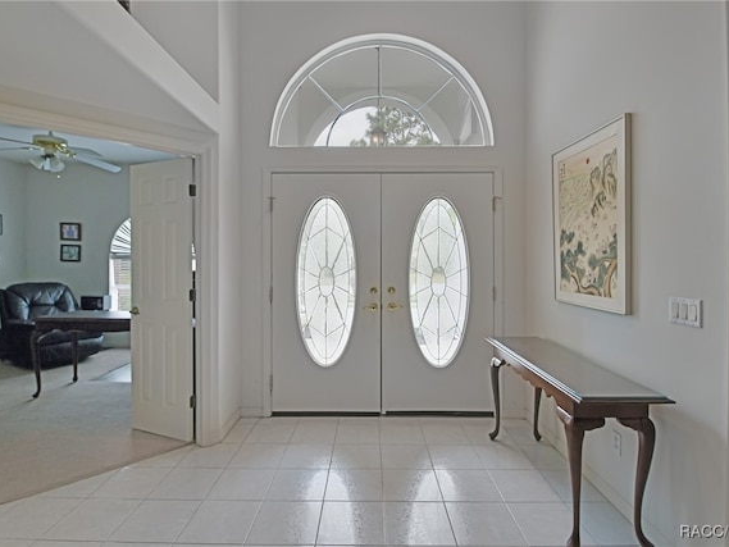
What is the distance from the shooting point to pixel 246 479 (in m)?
2.75

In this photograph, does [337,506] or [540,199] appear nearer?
[337,506]

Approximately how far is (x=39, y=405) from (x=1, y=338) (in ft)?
7.38

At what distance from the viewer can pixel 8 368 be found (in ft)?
18.3

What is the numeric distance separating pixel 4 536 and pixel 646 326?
10.7ft

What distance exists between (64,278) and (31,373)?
2083mm

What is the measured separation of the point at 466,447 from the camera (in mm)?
3222

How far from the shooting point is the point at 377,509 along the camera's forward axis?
2.42 metres

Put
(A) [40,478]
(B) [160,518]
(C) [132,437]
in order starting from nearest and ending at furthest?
(B) [160,518], (A) [40,478], (C) [132,437]

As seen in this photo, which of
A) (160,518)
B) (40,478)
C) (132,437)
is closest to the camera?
(160,518)

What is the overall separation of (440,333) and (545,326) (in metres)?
0.85

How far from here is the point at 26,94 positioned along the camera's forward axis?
95.8 inches

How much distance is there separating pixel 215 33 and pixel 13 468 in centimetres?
319

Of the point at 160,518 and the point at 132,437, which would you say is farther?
the point at 132,437

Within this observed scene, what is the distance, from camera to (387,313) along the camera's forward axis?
12.6 ft

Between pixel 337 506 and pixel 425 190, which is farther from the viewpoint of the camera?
pixel 425 190

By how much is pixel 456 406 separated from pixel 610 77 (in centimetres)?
266

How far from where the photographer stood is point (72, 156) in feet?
16.3

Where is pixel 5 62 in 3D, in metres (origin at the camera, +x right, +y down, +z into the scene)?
(-1.68, -0.99, 2.12)

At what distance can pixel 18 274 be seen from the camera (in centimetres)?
681

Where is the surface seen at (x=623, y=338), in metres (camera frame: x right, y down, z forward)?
(1.34, 0.34, 2.35)

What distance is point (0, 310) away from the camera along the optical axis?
5.78 metres

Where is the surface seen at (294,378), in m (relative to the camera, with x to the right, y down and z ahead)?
(-0.60, 0.89, 3.86)
